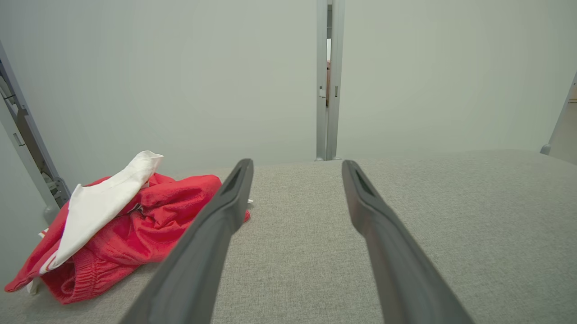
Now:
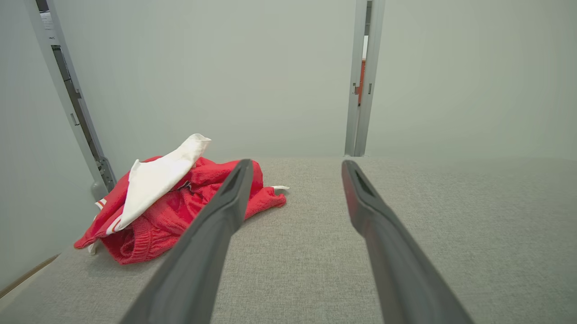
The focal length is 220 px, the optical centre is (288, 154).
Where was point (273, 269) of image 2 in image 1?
[233, 294]
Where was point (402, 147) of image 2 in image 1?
[371, 147]
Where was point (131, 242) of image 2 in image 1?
[73, 278]
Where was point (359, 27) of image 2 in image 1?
[321, 31]
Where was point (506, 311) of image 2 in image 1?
[471, 313]
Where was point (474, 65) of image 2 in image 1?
[432, 64]
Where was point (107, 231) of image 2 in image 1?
[41, 270]
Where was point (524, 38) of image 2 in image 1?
[475, 37]
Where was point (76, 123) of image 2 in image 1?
[21, 143]
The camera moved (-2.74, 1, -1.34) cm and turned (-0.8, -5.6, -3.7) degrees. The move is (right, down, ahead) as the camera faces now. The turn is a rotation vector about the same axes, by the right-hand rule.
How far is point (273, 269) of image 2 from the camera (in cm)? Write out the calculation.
In image 1: (233, 294)
Lens distortion: small
Without the rotation = (233, 294) rotated by (0.8, 5.6, 3.7) degrees = (247, 284)
Shift in x = 247 - 273 = -26 px
Pixels from centre = 247 - 288 = -41 px
Depth = (focal length * move right - pixels from centre * move ahead) / shift = (220 * (-2.74) - (-41) * (-1.34)) / (-26) = (-602.8 - 54.94) / (-26) = -657.74 / (-26) = 25.3 cm
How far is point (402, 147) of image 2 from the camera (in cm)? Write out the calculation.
In image 1: (371, 147)
Lens distortion: small
Without the rotation = (371, 147) rotated by (0.8, 5.6, 3.7) degrees = (397, 150)
Shift in x = 397 - 402 = -5 px, too small to triangulate
Estimated depth: about 82.2 cm
